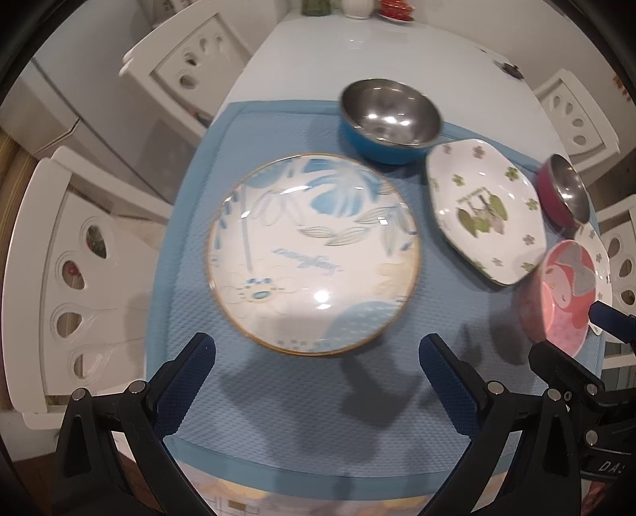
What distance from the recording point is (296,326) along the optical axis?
0.712 ft

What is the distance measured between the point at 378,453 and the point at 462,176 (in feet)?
1.133

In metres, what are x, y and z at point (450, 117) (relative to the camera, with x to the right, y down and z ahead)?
(0.228, -0.249, 0.304)

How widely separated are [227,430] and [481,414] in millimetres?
258

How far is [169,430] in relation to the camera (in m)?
0.061

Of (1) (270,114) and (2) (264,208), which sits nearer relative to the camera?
(2) (264,208)

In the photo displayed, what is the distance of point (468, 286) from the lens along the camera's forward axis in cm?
24.2

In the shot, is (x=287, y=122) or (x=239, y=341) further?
(x=287, y=122)

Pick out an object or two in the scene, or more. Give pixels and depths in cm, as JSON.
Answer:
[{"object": "blue bumpy mat", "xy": [310, 404], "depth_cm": 21.9}]

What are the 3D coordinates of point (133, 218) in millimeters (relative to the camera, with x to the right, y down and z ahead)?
(-265, -70, 279)

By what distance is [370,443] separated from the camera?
0.673 feet

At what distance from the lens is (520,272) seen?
0.201 meters

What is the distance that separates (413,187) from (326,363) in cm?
22.7

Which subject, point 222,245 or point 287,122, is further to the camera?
point 287,122

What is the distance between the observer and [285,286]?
237mm

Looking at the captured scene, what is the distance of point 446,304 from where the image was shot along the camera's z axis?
239 millimetres

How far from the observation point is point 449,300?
0.240 meters

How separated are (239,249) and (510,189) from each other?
0.355 meters
